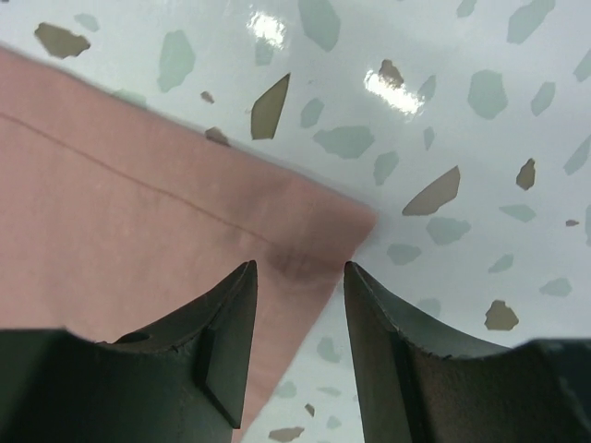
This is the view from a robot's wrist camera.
Input: Please estimate the fingertips' distance from the pink cloth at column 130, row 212. Roughly is fine.
Output: 0.08 m
